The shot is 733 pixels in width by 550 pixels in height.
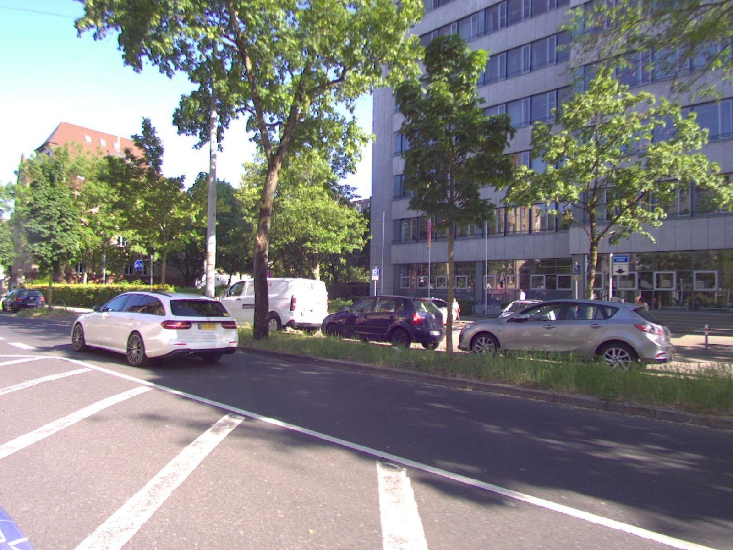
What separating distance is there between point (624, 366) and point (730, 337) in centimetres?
1481

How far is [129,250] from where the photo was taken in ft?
166

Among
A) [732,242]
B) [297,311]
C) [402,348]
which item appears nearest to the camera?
[402,348]

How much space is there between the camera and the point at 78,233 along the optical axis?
82.6 ft

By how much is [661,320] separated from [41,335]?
1754cm

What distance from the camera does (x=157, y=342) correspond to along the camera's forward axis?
26.8 feet

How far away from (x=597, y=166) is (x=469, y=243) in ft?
57.8

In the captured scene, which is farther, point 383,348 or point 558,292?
point 558,292

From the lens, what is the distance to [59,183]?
80.5ft

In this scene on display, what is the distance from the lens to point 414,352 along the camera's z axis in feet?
36.9

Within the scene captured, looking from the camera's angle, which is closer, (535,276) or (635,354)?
(635,354)

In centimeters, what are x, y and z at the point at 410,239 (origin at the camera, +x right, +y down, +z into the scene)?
(366, -286, 3859)

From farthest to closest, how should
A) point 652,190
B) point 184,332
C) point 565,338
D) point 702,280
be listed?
1. point 702,280
2. point 652,190
3. point 565,338
4. point 184,332

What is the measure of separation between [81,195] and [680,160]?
156ft

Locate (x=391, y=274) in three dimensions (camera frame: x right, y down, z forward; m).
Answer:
(2.16, -0.06, 40.09)

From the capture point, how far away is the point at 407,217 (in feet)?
127

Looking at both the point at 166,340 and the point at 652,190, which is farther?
the point at 652,190

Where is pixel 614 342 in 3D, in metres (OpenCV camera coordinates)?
(4.86, 1.29, 9.24)

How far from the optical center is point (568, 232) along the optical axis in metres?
30.5

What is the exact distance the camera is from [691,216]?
81.8ft

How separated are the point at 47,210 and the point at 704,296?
3505 cm

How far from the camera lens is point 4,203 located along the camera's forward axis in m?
38.5

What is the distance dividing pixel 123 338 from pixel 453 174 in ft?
24.8
